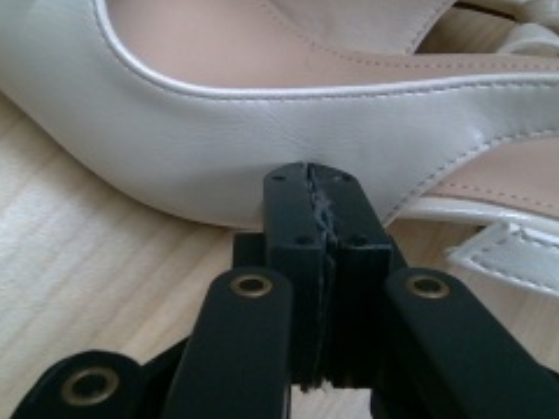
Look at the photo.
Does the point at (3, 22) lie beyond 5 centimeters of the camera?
yes

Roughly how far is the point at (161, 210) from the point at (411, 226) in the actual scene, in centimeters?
Close to 7.5 centimeters.

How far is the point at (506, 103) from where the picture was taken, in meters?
Close to 0.085 meters.

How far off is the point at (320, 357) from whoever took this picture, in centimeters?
About 8.2 centimeters from the camera.

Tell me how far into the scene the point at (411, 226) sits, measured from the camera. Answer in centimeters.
Somewhere near 15.3 centimeters.

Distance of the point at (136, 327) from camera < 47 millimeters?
no

